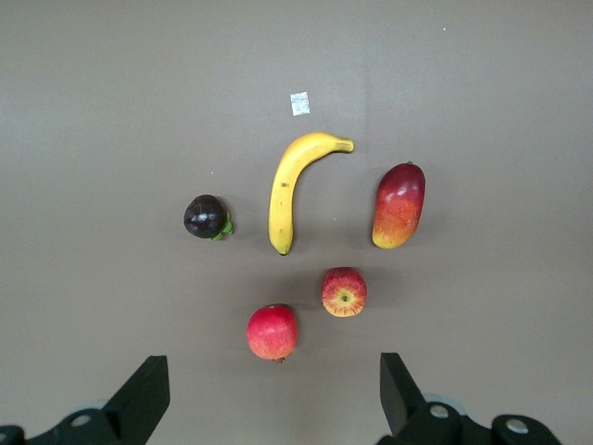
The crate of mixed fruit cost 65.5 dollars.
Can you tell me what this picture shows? It shows several pieces of fruit and a small dark eggplant-like item spread out on a plain grey surface, with my black gripper fingers at the bottom edge.
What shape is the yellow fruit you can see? Long and curved
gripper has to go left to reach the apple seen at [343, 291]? no
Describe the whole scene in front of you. I'm looking at a plain grey surface with a banana, a red and yellow mango, two round red fruits and a small dark purple item with a green top. A small whitish square sits above the banana. Two black gripper fingers reach in from the bottom corners.
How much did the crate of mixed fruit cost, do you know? 65.5 dollars
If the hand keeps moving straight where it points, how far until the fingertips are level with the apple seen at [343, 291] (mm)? 328 mm
